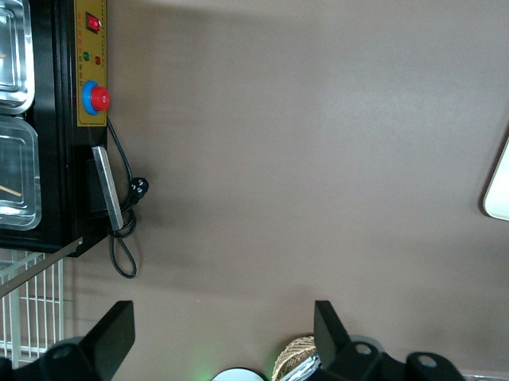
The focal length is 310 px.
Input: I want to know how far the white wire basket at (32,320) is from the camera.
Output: ~27.6 inches
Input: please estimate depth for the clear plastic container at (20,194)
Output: ~18.8 inches
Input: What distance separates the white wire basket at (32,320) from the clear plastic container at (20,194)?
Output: ~15.4 inches
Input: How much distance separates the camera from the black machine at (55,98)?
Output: ~17.7 inches
